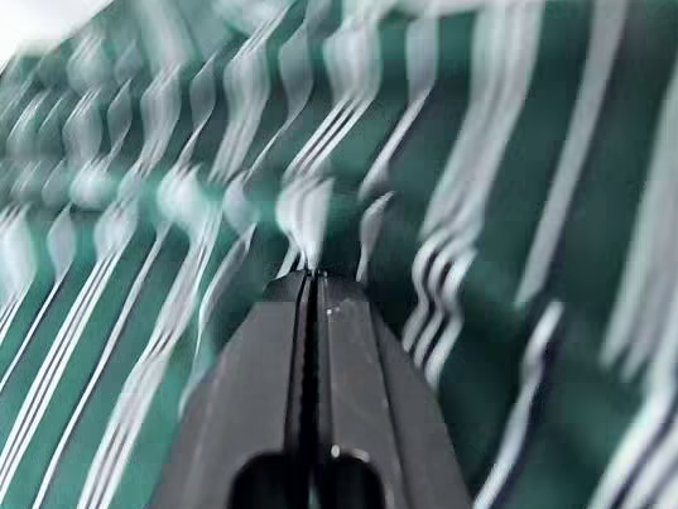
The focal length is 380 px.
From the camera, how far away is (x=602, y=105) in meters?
0.088

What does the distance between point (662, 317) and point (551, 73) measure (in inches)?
2.36

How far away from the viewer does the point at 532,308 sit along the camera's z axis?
2.97 inches

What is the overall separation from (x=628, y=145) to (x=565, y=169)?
13 mm

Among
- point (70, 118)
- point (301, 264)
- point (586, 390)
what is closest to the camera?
point (586, 390)

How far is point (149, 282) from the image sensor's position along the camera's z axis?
0.387ft

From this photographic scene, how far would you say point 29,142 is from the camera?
166mm

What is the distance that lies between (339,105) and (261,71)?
3.5cm

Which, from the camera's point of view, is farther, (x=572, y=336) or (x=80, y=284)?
(x=80, y=284)

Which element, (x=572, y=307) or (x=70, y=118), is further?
(x=70, y=118)

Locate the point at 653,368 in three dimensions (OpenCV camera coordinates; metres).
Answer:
(0.055, 0.020, 0.068)

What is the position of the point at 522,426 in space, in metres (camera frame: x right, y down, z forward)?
(0.033, 0.031, 0.070)

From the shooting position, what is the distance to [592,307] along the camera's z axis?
0.074 metres

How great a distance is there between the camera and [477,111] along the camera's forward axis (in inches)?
3.97

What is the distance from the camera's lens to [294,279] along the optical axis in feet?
0.262

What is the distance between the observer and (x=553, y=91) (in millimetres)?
93

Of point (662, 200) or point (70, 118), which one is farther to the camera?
point (70, 118)

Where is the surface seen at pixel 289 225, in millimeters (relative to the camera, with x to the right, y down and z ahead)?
(-13, -8, 100)

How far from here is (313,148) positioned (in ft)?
0.379

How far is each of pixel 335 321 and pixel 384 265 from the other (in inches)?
1.02

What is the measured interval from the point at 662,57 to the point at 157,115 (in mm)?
154

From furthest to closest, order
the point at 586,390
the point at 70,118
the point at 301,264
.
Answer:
the point at 70,118, the point at 301,264, the point at 586,390

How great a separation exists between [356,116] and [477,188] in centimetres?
4.5
